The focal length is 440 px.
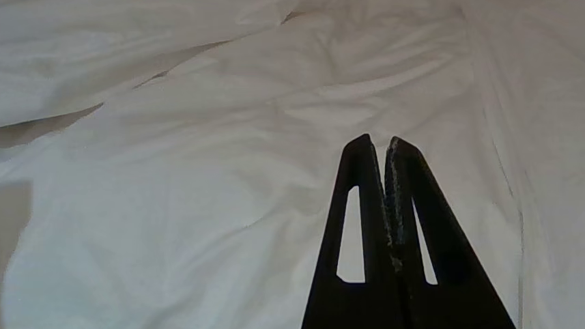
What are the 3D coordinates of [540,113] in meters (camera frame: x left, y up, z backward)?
(-0.233, 0.048, -0.383)

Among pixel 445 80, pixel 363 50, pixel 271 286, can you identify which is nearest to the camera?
pixel 271 286

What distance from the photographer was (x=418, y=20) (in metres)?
0.580

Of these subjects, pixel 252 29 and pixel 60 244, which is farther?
pixel 252 29

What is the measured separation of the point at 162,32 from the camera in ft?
1.612

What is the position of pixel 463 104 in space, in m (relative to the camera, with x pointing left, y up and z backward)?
(-0.170, 0.059, -0.416)

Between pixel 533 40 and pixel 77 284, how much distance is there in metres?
0.501

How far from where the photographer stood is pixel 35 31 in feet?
1.379

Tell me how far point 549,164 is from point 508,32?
19.4 centimetres

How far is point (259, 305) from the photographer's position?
36.0cm

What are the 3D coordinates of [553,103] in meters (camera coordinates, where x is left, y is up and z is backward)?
(-0.246, 0.058, -0.384)

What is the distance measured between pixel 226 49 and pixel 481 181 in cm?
33.4

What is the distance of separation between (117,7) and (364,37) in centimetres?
29.6

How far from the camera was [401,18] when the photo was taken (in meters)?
0.604

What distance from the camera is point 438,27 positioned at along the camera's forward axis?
0.546 m

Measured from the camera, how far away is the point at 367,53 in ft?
1.817

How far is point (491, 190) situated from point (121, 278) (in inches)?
12.53

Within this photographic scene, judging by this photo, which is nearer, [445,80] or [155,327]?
[155,327]

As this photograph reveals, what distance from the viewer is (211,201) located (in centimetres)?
38.8

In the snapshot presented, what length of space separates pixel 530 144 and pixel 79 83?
16.43 inches

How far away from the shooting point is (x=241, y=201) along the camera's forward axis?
1.265 ft

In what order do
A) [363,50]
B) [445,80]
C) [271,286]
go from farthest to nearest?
1. [363,50]
2. [445,80]
3. [271,286]
